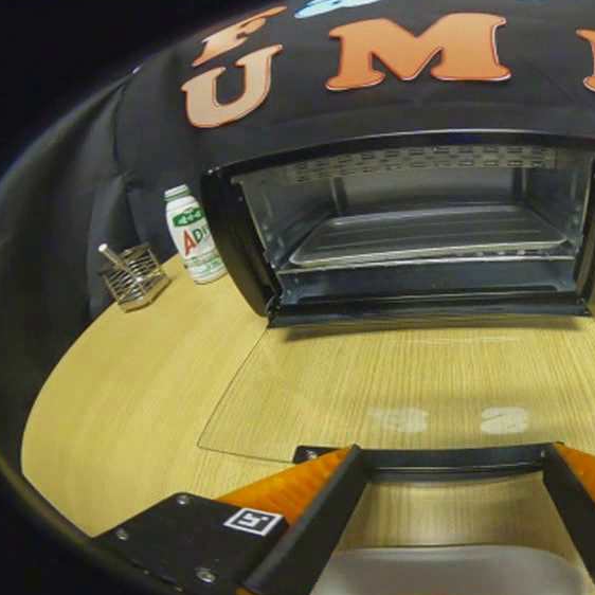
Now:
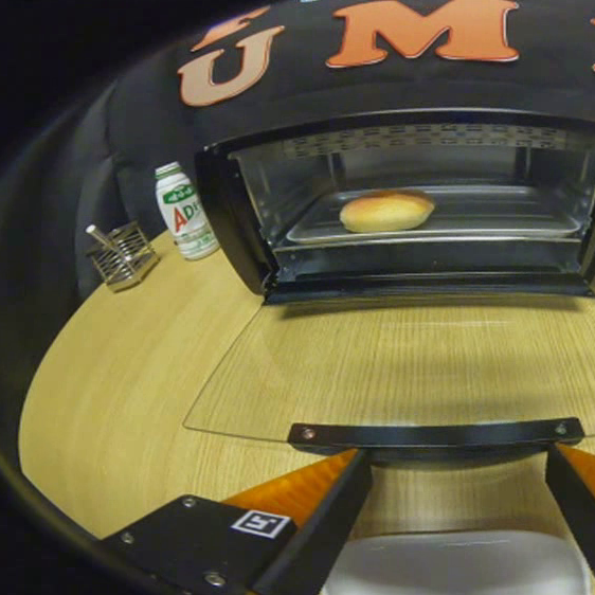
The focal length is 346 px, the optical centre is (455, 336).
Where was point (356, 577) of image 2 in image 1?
[350, 588]
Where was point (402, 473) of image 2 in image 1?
[398, 488]
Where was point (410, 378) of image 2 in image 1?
[409, 397]
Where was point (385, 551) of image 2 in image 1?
[381, 564]
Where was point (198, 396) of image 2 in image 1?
[203, 413]
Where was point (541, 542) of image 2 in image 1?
[539, 557]
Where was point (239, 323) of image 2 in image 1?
[245, 345]
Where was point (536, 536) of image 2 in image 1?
[533, 551]
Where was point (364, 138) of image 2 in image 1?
[362, 162]
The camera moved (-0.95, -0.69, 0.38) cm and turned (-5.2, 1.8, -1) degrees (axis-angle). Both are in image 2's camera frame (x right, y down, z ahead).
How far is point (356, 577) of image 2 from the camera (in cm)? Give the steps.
Match in image 1: (350, 588)
Lens distortion: too large to triangulate
Depth: about 13.3 cm
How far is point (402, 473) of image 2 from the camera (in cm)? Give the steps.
Match in image 1: (398, 488)
Lens distortion: too large to triangulate
Depth: about 18.9 cm
